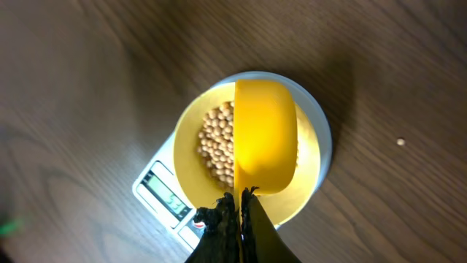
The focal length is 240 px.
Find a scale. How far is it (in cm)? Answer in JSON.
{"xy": [157, 192], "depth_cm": 27.8}
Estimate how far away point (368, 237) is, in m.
0.248
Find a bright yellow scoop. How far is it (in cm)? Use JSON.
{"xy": [265, 114], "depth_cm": 11.2}
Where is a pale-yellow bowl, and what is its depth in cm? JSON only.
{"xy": [282, 204], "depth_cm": 19.6}
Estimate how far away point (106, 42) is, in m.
0.300
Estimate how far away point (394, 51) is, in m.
0.233
